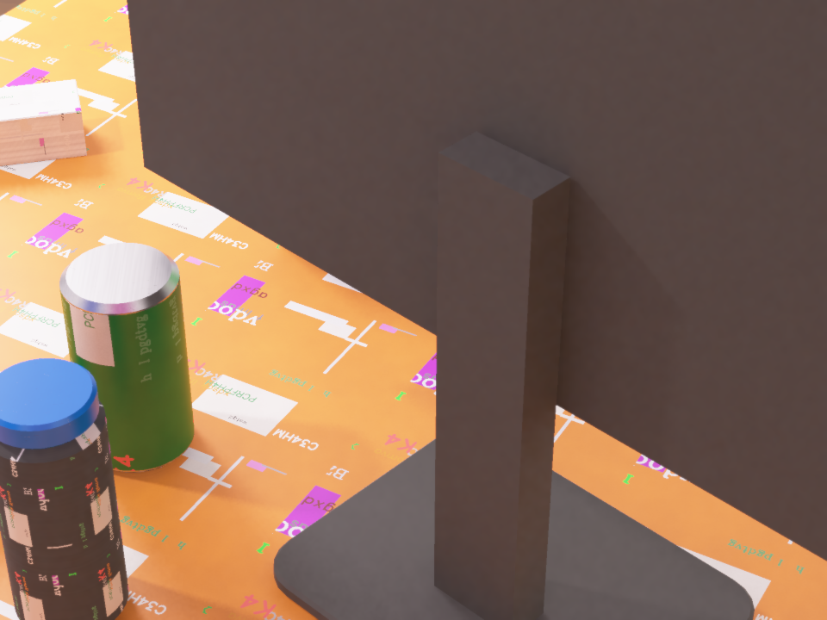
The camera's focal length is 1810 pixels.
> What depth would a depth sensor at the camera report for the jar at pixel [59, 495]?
Estimated at 0.877 meters.
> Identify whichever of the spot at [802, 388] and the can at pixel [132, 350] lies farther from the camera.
The can at pixel [132, 350], it's more distant.
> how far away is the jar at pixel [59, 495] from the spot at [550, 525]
I'd say 0.277 meters.
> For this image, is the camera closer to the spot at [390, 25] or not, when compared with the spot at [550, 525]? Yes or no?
Yes.
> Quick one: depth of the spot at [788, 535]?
I'd say 0.788 meters.
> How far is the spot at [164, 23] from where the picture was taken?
Roughly 0.953 meters from the viewpoint.
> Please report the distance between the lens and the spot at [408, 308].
Maybe 0.912 meters.
